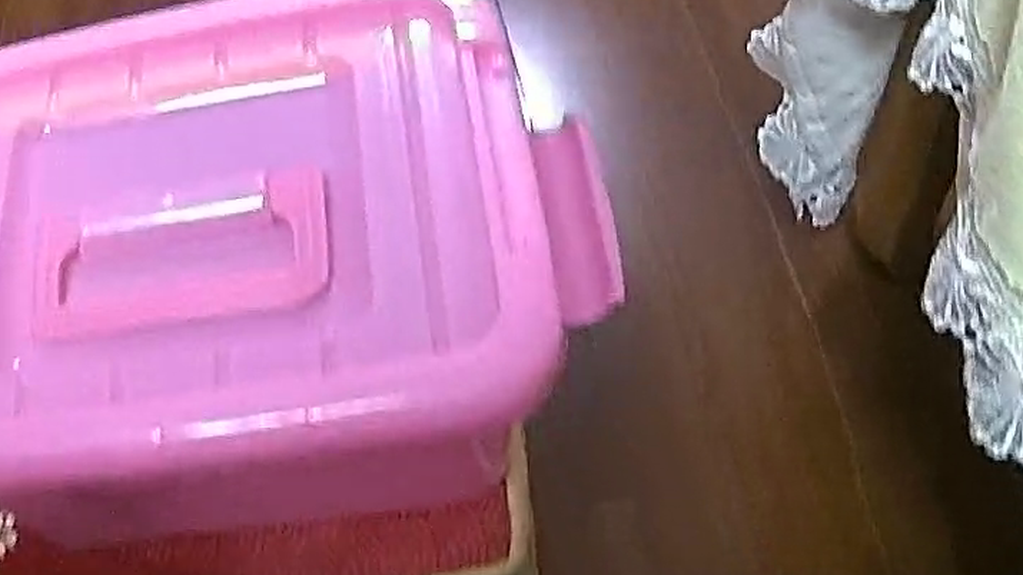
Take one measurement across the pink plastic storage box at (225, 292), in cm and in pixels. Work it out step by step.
Physical size ~ 19.7 cm
Edges: (192, 7), (252, 525)
Size in the image = sqrt((252 - 192)**2 + (525 - 7)**2) = 521 px
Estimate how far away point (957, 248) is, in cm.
37.5
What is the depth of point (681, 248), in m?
0.70
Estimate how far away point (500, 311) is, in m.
0.31
